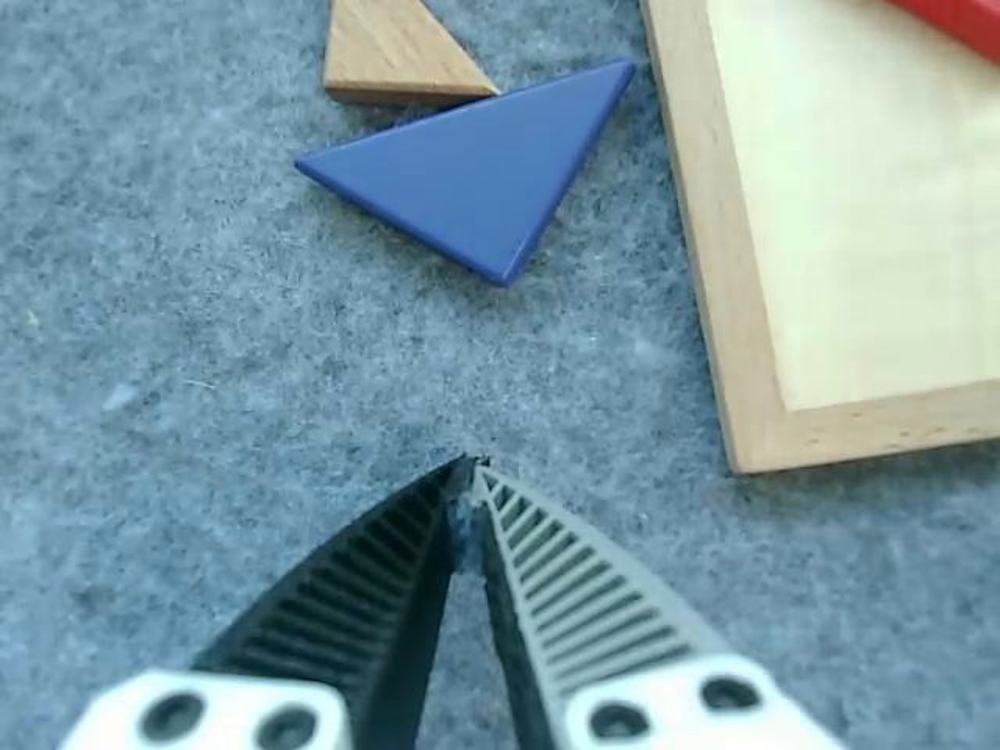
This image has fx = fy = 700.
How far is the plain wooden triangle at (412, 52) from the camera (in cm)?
13.3
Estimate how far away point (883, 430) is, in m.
0.118
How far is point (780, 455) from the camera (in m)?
0.120
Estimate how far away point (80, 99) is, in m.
0.147
